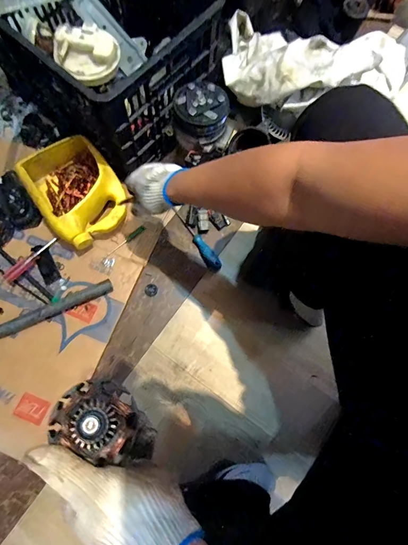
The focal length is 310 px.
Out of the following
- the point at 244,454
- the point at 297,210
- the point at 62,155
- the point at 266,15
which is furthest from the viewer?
the point at 266,15

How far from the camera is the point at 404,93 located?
1.02 metres

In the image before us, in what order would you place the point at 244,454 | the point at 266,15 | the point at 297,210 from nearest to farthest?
1. the point at 297,210
2. the point at 244,454
3. the point at 266,15

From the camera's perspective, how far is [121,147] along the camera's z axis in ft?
2.22

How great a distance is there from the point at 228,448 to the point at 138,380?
236 mm

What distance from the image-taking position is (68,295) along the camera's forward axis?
2.339 ft

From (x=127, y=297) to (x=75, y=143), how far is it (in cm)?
36.5

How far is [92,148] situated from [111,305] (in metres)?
0.35

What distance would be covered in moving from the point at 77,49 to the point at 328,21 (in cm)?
76.2

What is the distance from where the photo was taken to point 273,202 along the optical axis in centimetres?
34.5

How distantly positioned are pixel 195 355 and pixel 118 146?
1.595ft

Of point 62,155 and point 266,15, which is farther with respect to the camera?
point 266,15

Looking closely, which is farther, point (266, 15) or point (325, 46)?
point (266, 15)

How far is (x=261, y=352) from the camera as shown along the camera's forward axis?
71.7cm

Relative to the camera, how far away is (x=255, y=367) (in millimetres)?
707

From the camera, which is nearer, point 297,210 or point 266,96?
point 297,210

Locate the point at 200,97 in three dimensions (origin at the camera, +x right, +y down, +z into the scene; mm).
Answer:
(-7, -355, 639)

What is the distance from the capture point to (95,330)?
0.71 meters

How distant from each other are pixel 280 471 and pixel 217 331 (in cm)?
30.8

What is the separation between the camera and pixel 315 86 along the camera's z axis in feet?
2.16

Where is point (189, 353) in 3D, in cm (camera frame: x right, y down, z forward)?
(-3.2, 18.0, 70.6)

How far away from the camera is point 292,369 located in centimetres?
71.1

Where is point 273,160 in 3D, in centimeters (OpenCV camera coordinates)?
(7.2, -11.6, 32.6)
